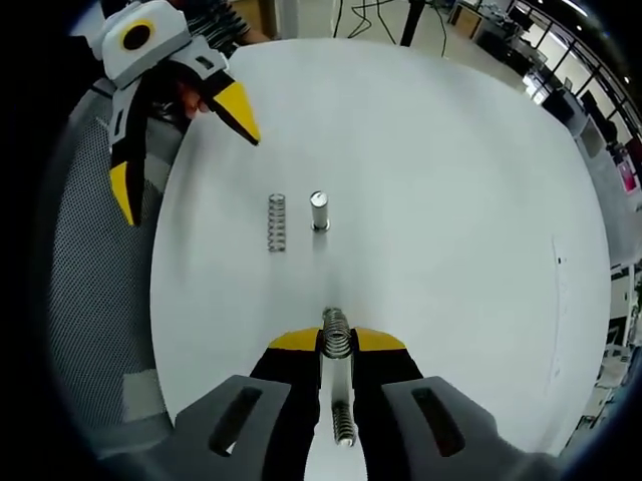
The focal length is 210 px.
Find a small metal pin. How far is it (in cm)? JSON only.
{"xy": [319, 197], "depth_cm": 13.7}
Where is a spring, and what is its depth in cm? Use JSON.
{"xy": [277, 199], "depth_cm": 19.7}
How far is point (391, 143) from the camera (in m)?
0.225
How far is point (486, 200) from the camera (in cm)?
21.2
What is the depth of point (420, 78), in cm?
27.8
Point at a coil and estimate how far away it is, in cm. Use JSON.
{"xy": [339, 410], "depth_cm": 14.4}
